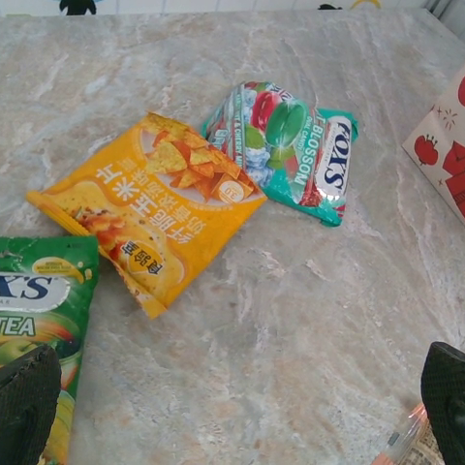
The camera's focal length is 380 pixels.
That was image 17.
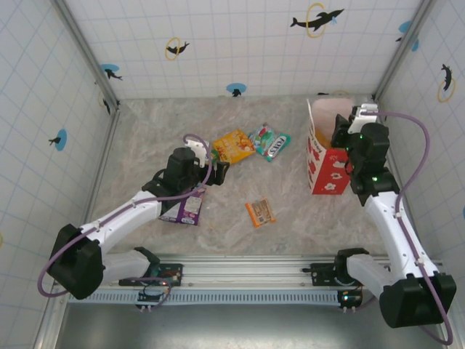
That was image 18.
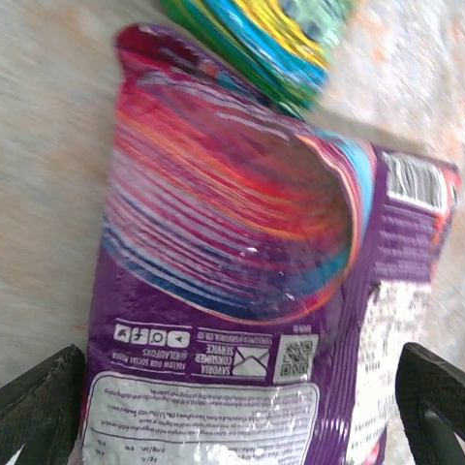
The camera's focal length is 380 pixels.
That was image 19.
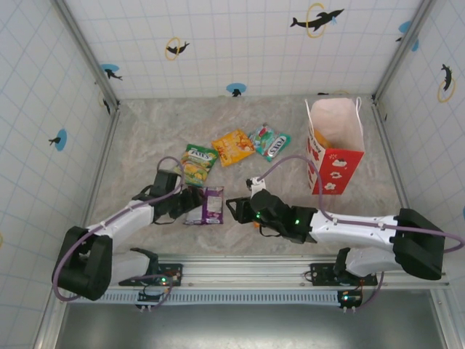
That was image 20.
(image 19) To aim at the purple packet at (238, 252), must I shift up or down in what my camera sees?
up
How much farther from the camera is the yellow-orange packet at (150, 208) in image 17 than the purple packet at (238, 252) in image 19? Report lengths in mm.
208 millimeters
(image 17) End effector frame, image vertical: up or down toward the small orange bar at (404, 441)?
down
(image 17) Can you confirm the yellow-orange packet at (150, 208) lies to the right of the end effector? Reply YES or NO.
NO
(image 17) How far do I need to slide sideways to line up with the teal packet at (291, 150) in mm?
right: 47 millimeters
